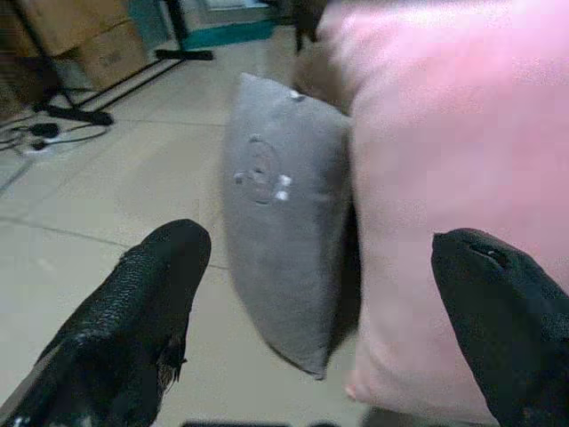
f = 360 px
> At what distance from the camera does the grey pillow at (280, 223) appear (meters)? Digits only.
0.406
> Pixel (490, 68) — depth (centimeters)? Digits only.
19.9
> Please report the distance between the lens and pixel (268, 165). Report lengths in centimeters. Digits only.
40.2
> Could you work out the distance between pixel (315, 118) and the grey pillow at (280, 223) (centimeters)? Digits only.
12.0
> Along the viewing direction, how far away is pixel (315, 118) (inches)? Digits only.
14.8
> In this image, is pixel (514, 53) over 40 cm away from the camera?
No.
